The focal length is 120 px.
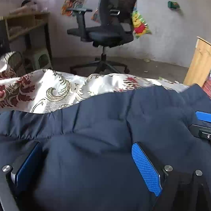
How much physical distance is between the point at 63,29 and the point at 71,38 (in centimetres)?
18.0

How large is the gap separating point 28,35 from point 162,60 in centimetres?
211.8

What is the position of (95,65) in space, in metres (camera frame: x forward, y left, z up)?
(1.106, 0.083, 0.377)

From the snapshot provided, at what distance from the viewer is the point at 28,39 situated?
122.5cm

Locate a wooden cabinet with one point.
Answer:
[202,63]

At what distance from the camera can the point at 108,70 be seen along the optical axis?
4.103 feet

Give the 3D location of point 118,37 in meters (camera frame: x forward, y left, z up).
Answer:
(0.783, -0.108, 0.487)

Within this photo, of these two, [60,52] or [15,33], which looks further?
[60,52]

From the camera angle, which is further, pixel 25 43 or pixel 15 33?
pixel 25 43

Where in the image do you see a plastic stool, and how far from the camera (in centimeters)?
[39,59], 106.7 centimeters

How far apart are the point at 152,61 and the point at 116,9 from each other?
1.33 metres

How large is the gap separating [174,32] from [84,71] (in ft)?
5.38

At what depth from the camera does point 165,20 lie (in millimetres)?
1361

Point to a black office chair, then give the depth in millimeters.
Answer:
(108,25), 692 millimeters

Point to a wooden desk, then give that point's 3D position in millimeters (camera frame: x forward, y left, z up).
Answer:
(25, 23), at (619, 574, 643)

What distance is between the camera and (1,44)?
39.2cm

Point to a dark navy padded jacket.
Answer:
[98, 130]

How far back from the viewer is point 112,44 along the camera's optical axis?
0.83 metres

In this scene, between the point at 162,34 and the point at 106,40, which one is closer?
the point at 106,40

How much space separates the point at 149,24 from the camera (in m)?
1.41

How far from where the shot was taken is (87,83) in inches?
13.84

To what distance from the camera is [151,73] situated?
1.48m
